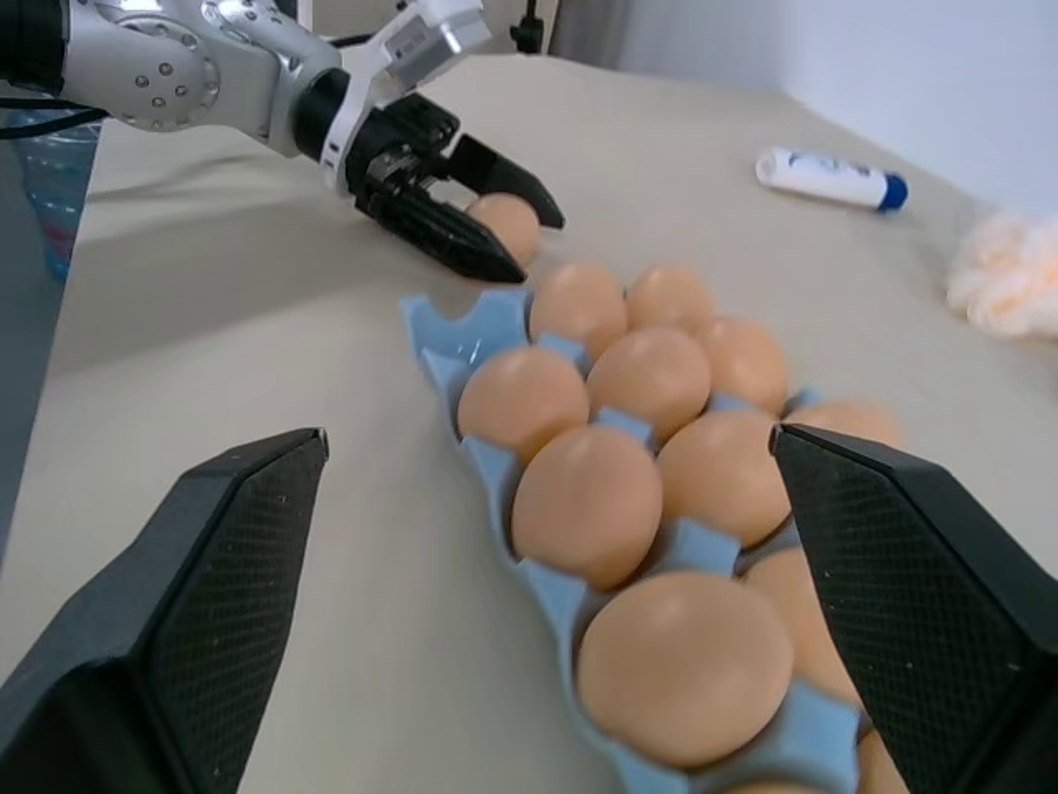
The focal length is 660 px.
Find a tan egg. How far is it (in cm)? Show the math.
Pixel: (652, 376)
Edges: (604, 354), (704, 402)
Apparent size = √((704 − 604)² + (402 − 354)²) = 111 px
Real size ≈ 4.0 cm
Depth = focal length × real size ÷ apparent size = 660 × 4.0 ÷ 111 = 23.8 cm
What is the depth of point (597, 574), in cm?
18.2
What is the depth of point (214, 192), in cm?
37.8
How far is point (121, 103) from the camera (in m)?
0.293
